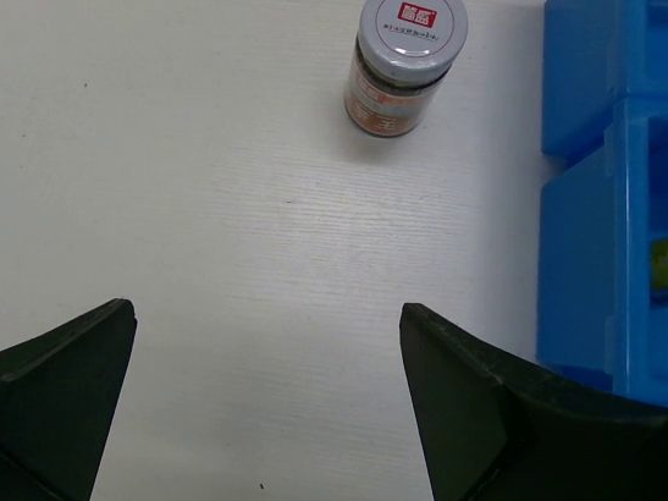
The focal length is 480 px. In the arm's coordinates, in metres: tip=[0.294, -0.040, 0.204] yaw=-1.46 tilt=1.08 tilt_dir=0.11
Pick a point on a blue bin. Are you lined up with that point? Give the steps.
Blue bin: at (612, 10)
Going straight down, the gripper lands at: (275, 335)
Error right in the image ≈ 0.191 m
Error up in the image ≈ 0.177 m
Image right, in the arm's axes = (cos(yaw), sin(yaw)) = (cos(-1.46), sin(-1.46)) = (0.111, -0.994)
Image up, in the arm's axes = (-sin(yaw), cos(yaw)) = (0.994, 0.111)
Move = error right × image right + error up × image up = 0.191 × (0.111, -0.994) + 0.177 × (0.994, 0.111) = (0.197, -0.170) m
Goal = tip + move = (0.294, -0.040) + (0.197, -0.170) = (0.491, -0.210) m
Distance to move = √(0.197² + (-0.170)²) = 0.260 m
Lined up (within 0.02 m)? 0.260 ≥ 0.02, so no
